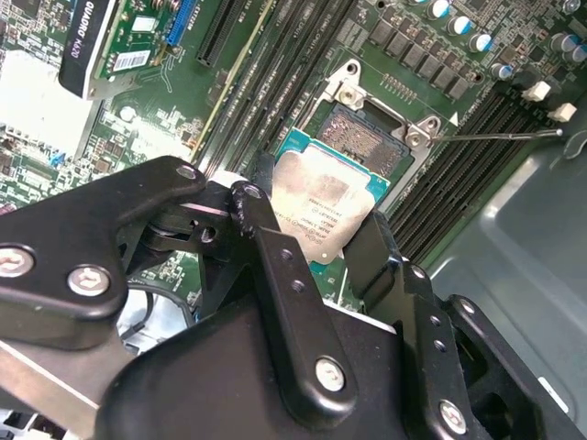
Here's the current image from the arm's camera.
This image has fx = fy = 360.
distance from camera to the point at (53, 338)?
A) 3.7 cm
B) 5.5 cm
B)
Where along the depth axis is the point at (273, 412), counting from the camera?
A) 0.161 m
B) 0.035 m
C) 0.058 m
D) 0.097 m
C)
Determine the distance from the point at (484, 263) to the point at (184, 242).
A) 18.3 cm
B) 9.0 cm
A)
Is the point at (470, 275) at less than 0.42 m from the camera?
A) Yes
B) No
A)
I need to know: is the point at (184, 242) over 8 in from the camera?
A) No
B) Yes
A)
